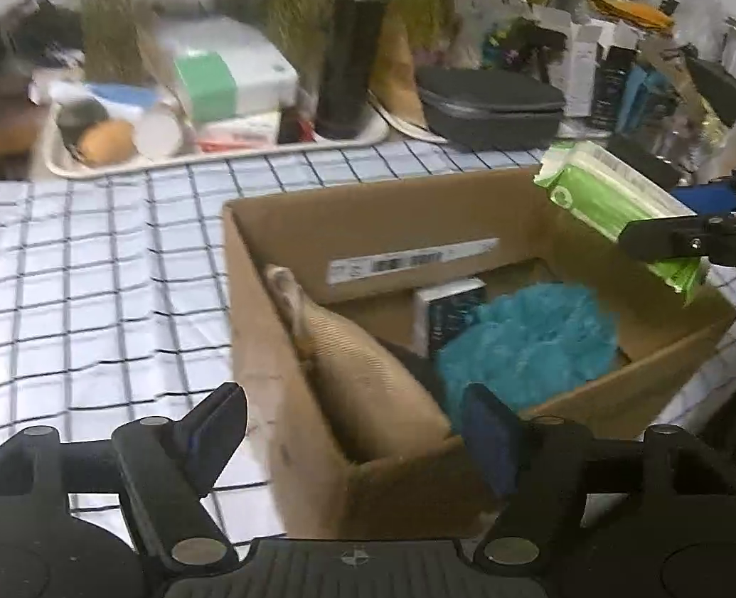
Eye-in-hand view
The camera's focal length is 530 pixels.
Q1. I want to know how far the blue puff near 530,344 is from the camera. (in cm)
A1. 31.5cm.

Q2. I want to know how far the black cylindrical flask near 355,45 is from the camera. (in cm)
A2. 56.7cm.

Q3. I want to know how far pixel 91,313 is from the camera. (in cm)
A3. 39.7cm.

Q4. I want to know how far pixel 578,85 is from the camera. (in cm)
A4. 77.2cm.

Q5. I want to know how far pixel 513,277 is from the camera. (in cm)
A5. 40.3cm.

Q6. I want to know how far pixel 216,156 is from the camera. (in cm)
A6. 57.1cm.

